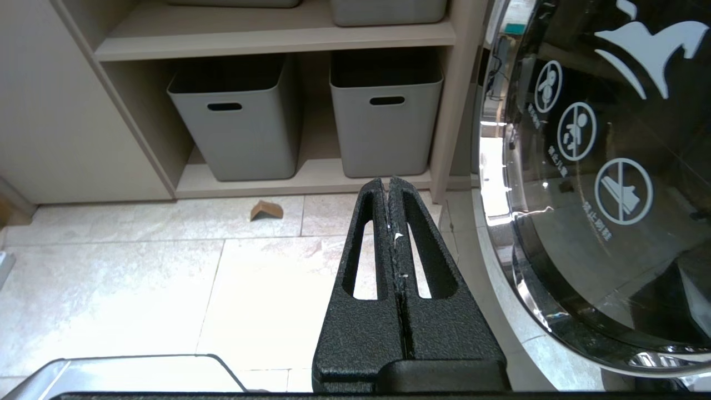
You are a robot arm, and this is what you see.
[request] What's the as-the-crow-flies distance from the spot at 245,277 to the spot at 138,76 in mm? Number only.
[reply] 547
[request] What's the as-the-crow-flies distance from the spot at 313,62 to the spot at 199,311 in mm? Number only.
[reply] 799
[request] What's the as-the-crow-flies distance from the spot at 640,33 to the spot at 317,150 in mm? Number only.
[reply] 891
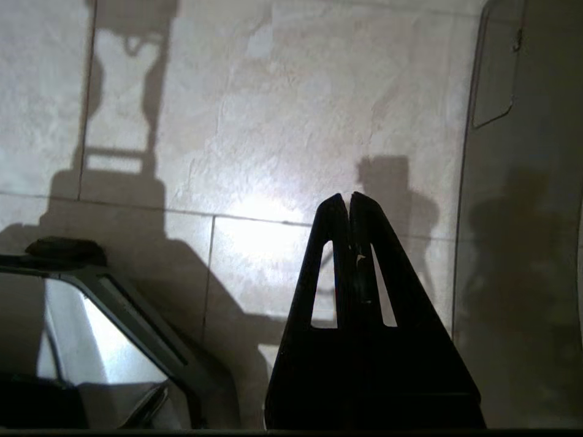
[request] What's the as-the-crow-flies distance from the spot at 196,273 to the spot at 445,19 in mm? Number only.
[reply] 524
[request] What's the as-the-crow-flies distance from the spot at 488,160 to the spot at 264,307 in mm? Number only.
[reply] 371
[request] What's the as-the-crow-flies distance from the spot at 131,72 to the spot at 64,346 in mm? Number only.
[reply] 406
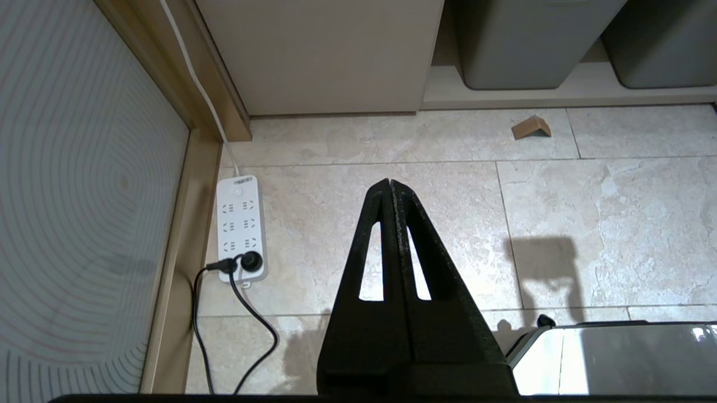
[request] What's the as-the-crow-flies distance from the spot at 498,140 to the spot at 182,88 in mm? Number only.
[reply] 682
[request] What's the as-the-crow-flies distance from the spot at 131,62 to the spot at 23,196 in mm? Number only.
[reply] 278
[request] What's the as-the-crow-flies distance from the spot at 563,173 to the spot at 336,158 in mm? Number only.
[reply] 515
